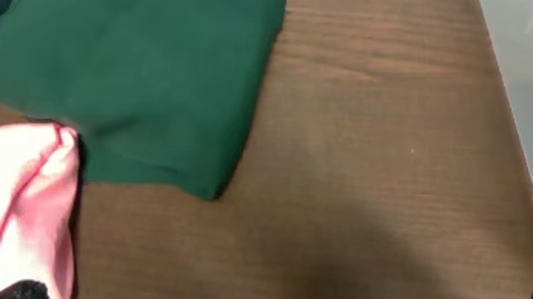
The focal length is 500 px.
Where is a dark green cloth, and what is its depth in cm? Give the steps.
Pixel: (125, 51)
Opposite edges: (14, 3), (256, 94)
Apparent size = √((256 - 14)² + (94 - 3)²) = 259 px
Physical size ≈ 12.4 cm
Distance from the camera = focal length × physical size / apparent size = 500 × 12.4 / 259 = 23.9 cm
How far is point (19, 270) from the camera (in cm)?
19.6
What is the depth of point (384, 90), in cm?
30.6
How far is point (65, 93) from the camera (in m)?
0.225
